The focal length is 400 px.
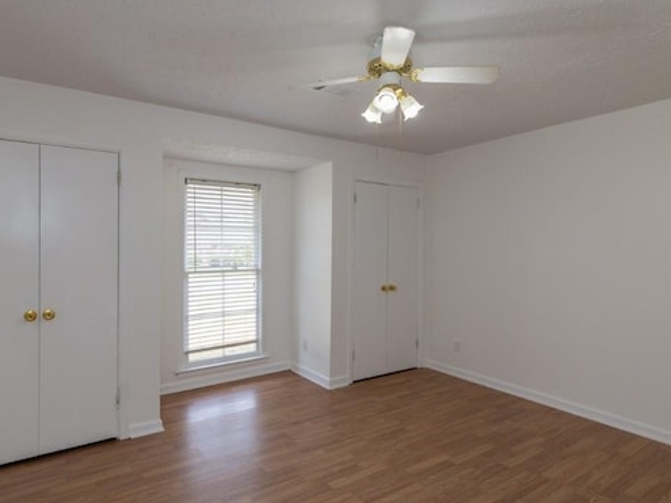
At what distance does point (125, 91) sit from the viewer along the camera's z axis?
2662mm

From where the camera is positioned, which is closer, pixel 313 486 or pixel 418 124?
pixel 313 486

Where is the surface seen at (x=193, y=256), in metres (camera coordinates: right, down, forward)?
(-1.41, 0.05, 3.89)

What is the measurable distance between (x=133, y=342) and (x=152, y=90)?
178cm

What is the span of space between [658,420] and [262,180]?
12.7 ft

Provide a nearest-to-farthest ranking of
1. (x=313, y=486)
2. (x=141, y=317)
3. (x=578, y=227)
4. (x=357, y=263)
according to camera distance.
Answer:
(x=313, y=486), (x=141, y=317), (x=578, y=227), (x=357, y=263)

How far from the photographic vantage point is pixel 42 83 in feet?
8.15

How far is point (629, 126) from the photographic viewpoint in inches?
127

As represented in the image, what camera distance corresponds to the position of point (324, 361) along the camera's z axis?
405 centimetres

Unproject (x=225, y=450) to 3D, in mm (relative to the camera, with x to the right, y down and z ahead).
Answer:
(-760, 1369, 2719)

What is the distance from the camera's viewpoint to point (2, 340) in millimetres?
2384

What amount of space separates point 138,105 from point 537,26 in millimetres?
2542

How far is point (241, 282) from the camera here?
422cm

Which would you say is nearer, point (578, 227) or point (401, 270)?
point (578, 227)

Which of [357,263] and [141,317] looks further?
[357,263]

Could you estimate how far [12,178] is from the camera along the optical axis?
241 centimetres

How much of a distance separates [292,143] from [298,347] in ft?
7.24

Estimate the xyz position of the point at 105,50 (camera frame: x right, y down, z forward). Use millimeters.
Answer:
(-1247, -1082, 2106)

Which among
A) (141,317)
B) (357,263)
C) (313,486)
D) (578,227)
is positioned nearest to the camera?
(313,486)

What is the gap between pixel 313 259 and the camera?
420cm

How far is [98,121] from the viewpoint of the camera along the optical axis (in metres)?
2.70

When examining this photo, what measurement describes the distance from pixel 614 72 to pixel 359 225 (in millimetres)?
2318

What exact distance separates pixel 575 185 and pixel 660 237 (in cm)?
73
